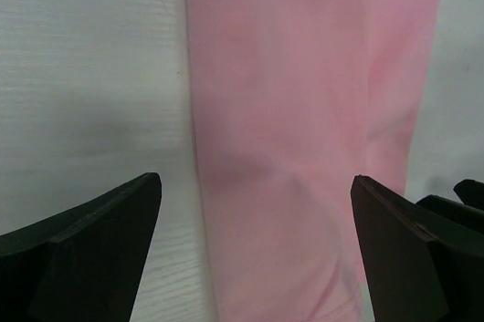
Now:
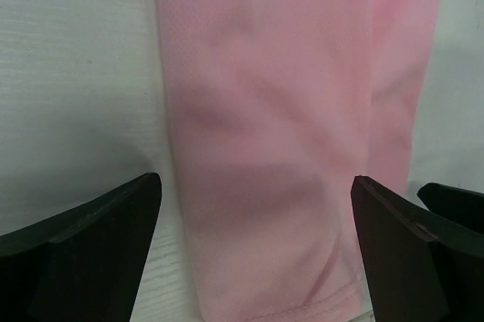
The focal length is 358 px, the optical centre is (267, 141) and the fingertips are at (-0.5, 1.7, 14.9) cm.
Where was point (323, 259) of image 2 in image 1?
[326, 278]
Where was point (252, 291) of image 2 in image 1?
[264, 307]
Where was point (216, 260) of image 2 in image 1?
[233, 280]
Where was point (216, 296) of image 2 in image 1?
[233, 310]
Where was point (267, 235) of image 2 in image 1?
[276, 259]
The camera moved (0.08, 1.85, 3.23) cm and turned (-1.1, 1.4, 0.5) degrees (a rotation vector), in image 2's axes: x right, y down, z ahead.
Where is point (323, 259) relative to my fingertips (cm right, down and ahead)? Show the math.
Same point in image 1: (326, 278)
Lens distortion: small, but there's too little parallax to triangulate reliably
Estimated depth ≈ 19.8 cm
Right of the camera = (x − centre x) × depth / focal length = (323 − 267) × 19.8 / 358 = 3.1 cm
Down from the camera = (y − centre y) × depth / focal length = (259 − 141) × 19.8 / 358 = 6.5 cm
From the fingertips = (right, down, depth) − fingertips = (3.1, 6.5, 19.8) − (-0.5, 1.7, 14.9) = (3.6, 4.8, 4.9) cm
Between the fingers? no
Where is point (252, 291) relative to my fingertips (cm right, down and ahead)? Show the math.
Same point in image 1: (264, 307)
Lens distortion: small
Corrected for the turn = (264, 307) rotated by (1.1, -1.4, -0.5) degrees = (257, 299)
Disparity in y = 299 − 291 = 8 px, too small to triangulate
Estimated depth ≈ 17.9 cm
Right of the camera = (x − centre x) × depth / focal length = (252 − 267) × 17.9 / 358 = -0.8 cm
Down from the camera = (y − centre y) × depth / focal length = (291 − 141) × 17.9 / 358 = 7.5 cm
From the fingertips = (right, down, depth) − fingertips = (-0.8, 7.5, 17.9) − (-0.5, 1.7, 14.9) = (-0.3, 5.8, 3.0) cm
Between the fingers? no
